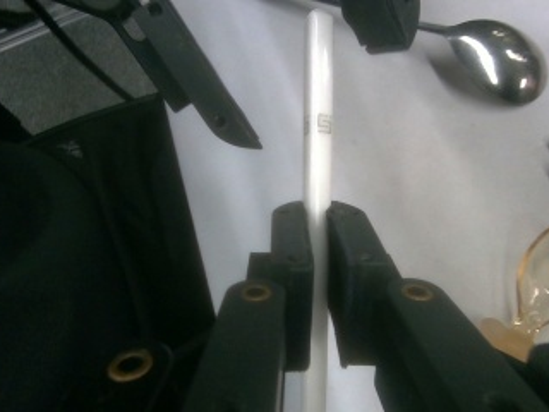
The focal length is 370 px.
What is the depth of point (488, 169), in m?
0.17
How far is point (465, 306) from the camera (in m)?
0.15
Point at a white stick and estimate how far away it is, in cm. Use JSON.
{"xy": [319, 38], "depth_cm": 8.6}
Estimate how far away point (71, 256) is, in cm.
21.9
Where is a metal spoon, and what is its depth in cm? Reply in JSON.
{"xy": [501, 59], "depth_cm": 17.6}
